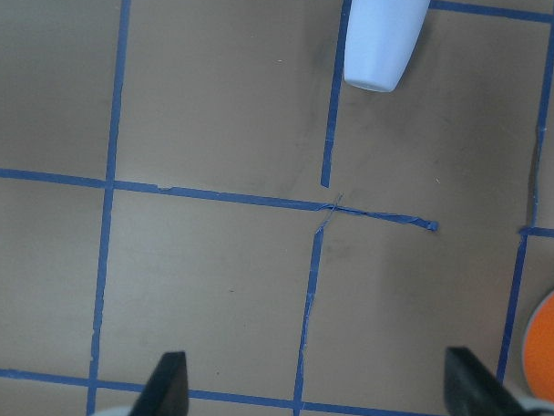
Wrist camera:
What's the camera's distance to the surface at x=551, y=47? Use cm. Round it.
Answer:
47
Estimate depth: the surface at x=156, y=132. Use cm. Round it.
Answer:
48
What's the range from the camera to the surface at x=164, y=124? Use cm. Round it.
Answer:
48
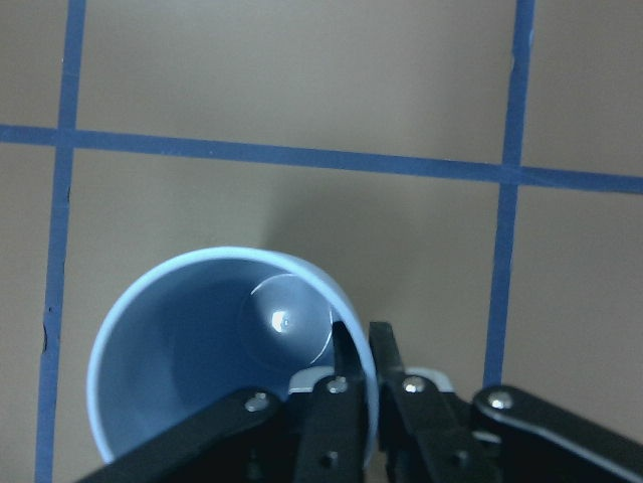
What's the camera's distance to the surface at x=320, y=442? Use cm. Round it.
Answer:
9
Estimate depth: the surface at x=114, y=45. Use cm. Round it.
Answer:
25
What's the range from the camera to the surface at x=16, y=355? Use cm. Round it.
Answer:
25
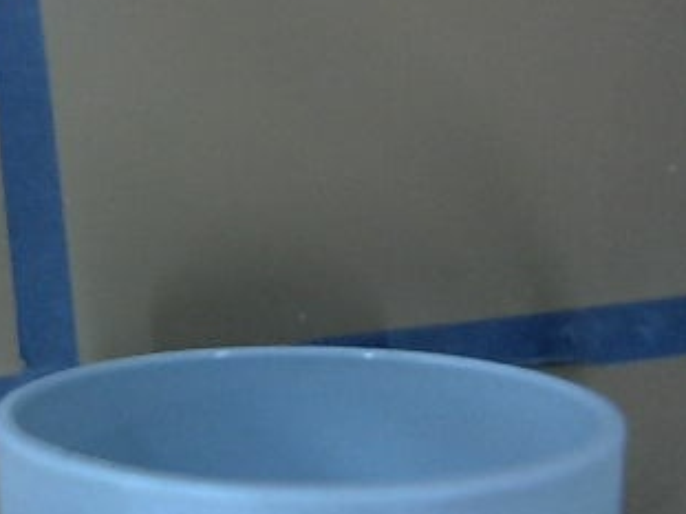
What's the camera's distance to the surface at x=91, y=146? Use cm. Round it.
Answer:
17
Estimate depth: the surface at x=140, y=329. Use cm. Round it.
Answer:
17
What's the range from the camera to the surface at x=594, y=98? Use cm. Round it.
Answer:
18
